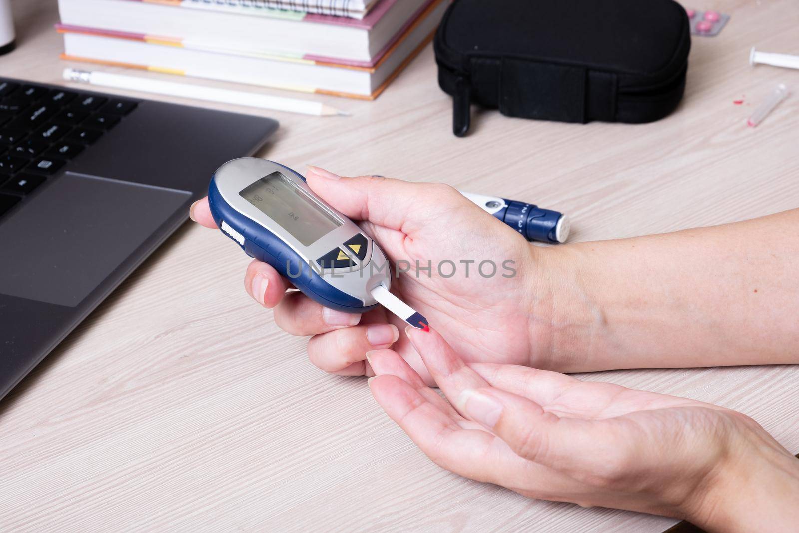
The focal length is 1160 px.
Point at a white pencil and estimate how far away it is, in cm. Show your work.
Pixel: (200, 93)
Endpoints: (64, 73), (347, 114)
Size in the image = sqrt((347 - 64)^2 + (114 - 73)^2) = 286 px
True size: about 18.3 cm
Depth = focal length * true size / size in the image = 1160 * 18.3 / 286 = 74.2 cm
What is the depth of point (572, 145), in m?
0.686
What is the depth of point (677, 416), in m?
0.466
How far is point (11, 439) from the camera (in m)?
0.523
